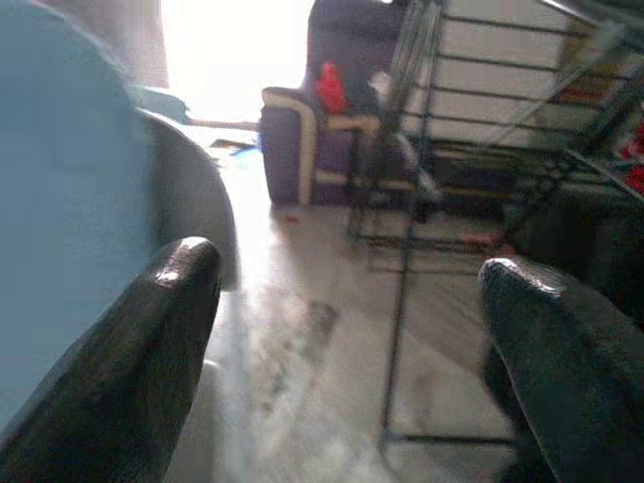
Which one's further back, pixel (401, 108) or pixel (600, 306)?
pixel (401, 108)

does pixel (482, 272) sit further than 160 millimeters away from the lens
No

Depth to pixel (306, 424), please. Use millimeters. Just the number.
931

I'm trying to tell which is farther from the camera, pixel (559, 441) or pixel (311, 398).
pixel (311, 398)

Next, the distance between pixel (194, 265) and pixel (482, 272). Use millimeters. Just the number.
67

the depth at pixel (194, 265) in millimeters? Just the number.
86

